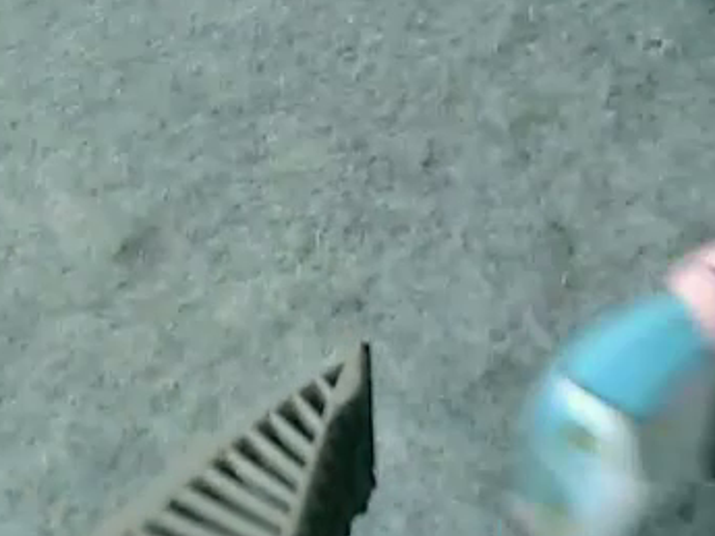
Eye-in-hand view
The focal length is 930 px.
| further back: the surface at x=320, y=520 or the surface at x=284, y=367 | The surface at x=284, y=367. |
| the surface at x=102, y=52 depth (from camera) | 36 centimeters. |
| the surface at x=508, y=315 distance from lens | 24 centimeters. |
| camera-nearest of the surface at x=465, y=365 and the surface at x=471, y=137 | The surface at x=465, y=365. |
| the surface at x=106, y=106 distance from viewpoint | 34 centimeters. |
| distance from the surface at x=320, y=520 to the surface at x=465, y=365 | 14 centimeters. |
